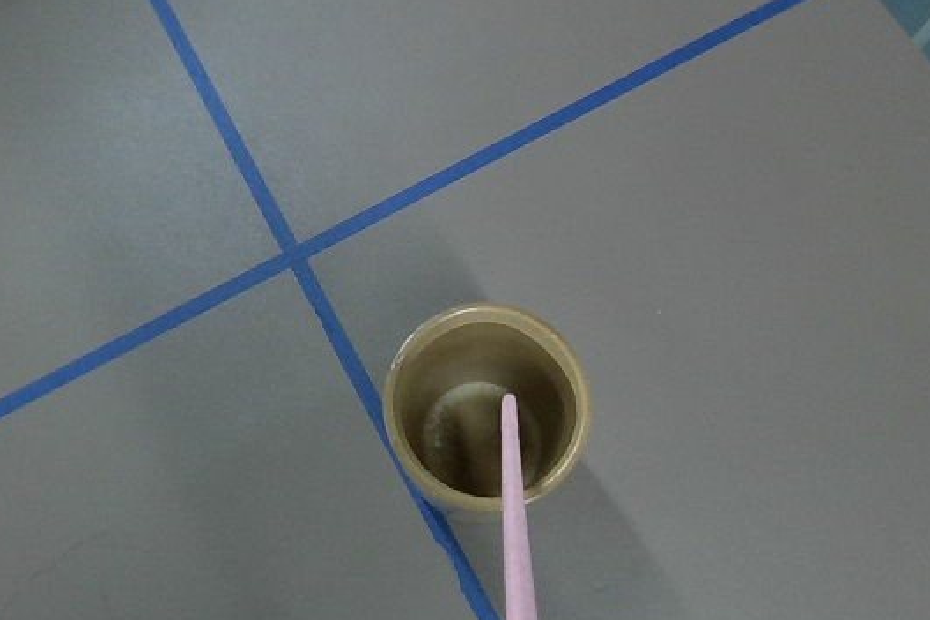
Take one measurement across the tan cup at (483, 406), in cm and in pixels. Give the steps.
Actual size ≈ 8.0 cm
Endpoints: (390, 438), (584, 373)
Size in the image = √((584 − 390)² + (438 − 373)²) = 205 px
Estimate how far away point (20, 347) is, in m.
0.453
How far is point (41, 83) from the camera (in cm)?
49.7
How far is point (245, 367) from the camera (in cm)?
44.9
